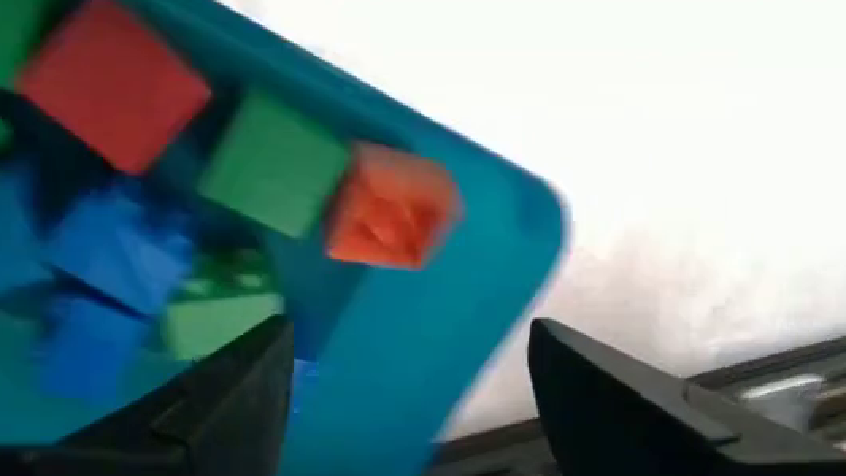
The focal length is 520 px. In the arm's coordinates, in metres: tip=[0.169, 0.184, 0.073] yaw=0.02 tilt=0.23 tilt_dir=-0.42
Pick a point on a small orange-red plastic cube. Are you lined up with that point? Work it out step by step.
Small orange-red plastic cube: pixel (391, 207)
Going straight down, the gripper lands at: (372, 242)
Gap right in the image ≈ 0.005 m
Gap up in the image ≈ 0.011 m
Image right, in the arm's axes = (cos(yaw), sin(yaw)) = (cos(0.02), sin(0.02)) = (1.000, 0.020)
Image up, in the arm's axes = (-sin(yaw), cos(yaw)) = (-0.020, 1.000)
Move = gap right × image right + gap up × image up = 0.005 × (1.000, 0.020) + 0.011 × (-0.020, 1.000) = (0.005, 0.011) m
Target = tip + move = (0.169, 0.184) + (0.005, 0.011) = (0.174, 0.195) m
Distance to move = √(0.005² + 0.011²) = 0.012 m
Lined up (within 0.02 m)? 0.012 < 0.02, so yes
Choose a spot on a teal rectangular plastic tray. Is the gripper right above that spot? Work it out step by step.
Teal rectangular plastic tray: pixel (480, 310)
Going straight down, the gripper lands at: (372, 242)
Gap right in the image ≈ 0.027 m
Gap up in the image ≈ -0.014 m
Image right, in the arm's axes = (cos(yaw), sin(yaw)) = (cos(0.02), sin(0.02)) = (1.000, 0.020)
Image up, in the arm's axes = (-sin(yaw), cos(yaw)) = (-0.020, 1.000)
Move = gap right × image right + gap up × image up = 0.027 × (1.000, 0.020) + (-0.014) × (-0.020, 1.000) = (0.027, -0.013) m
Target = tip + move = (0.169, 0.184) + (0.027, -0.013) = (0.196, 0.171) m
Distance to move = √(0.027² + (-0.013)²) = 0.030 m
Lined up (within 0.02 m)? 0.030 ≥ 0.02, so no
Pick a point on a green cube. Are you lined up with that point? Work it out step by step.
Green cube: pixel (272, 161)
Going straight down, the gripper lands at: (372, 242)
Gap right in the image ≈ -0.027 m
Gap up in the image ≈ 0.028 m
Image right, in the arm's axes = (cos(yaw), sin(yaw)) = (cos(0.02), sin(0.02)) = (1.000, 0.020)
Image up, in the arm's axes = (-sin(yaw), cos(yaw)) = (-0.020, 1.000)
Move = gap right × image right + gap up × image up = -0.027 × (1.000, 0.020) + 0.028 × (-0.020, 1.000) = (-0.028, 0.027) m
Target = tip + move = (0.169, 0.184) + (-0.028, 0.027) = (0.141, 0.211) m
Distance to move = √((-0.028)² + 0.027²) = 0.039 m
Lined up (within 0.02 m)? 0.039 ≥ 0.02, so no
